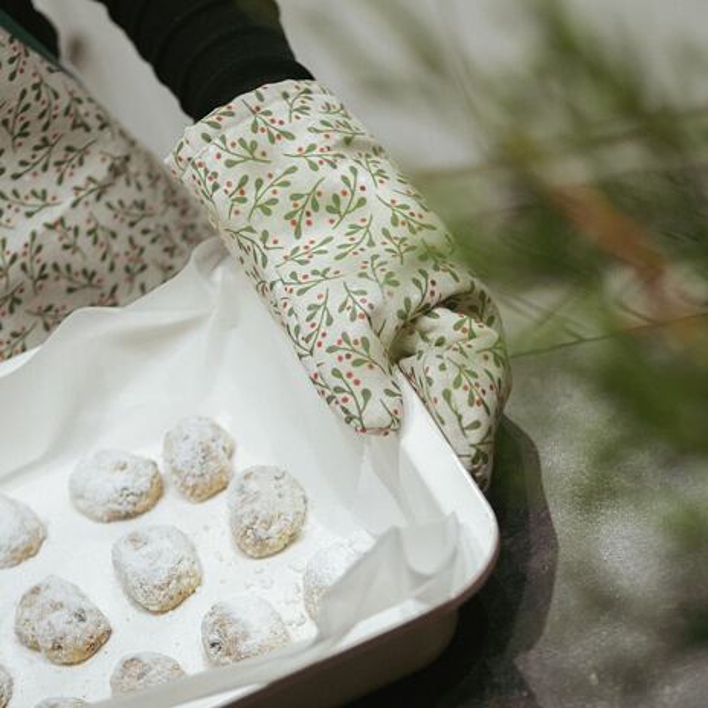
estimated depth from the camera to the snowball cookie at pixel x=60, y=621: 33.4 inches.
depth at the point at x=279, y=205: 34.4 inches.
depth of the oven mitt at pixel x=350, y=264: 33.2 inches.
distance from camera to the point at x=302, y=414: 36.1 inches.
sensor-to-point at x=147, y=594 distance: 34.1 inches.
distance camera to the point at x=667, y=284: 19.1 inches.
